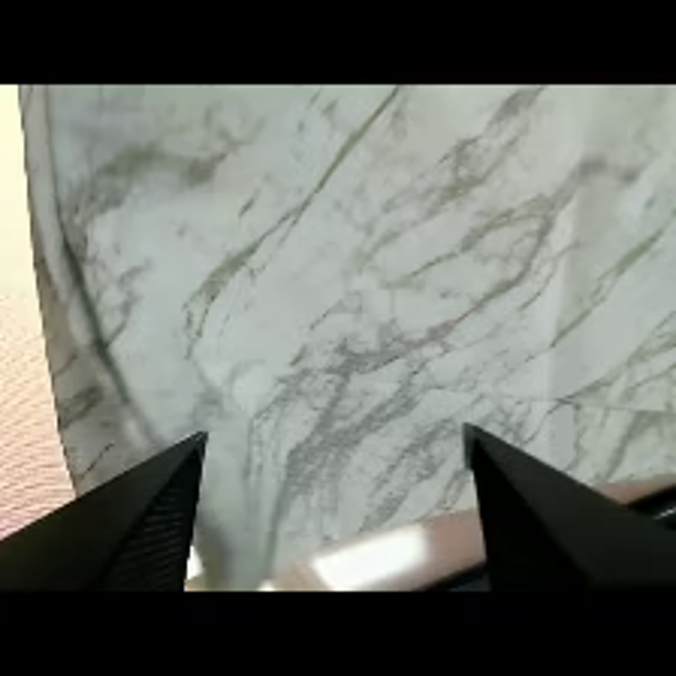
Q: Tell me if the surface at (420, 550) is beyond 16cm from the camera. Format: JSON
A: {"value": true}
Q: How far into the scene is the surface at (22, 342), counting from the camera? In cm, please. No need to be exact. Format: JSON
A: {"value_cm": 20}
Q: Work out how far the surface at (64, 345) is from the camera's viewpoint. In cm, please. No need to be exact. Format: JSON
A: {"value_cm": 20}
Q: Estimate, in the real 3D scene, the distance from the surface at (433, 273) to the surface at (420, 550). In cm, please. No need to be exact. Format: JSON
A: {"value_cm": 11}
Q: How much distance lies between the surface at (113, 399) and the surface at (300, 194), point to point? In cm, please. No need to be exact. Format: JSON
A: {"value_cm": 8}
Q: Which is further into the scene, the surface at (113, 399) or the surface at (433, 273)? Format: JSON
A: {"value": "surface at (433, 273)"}
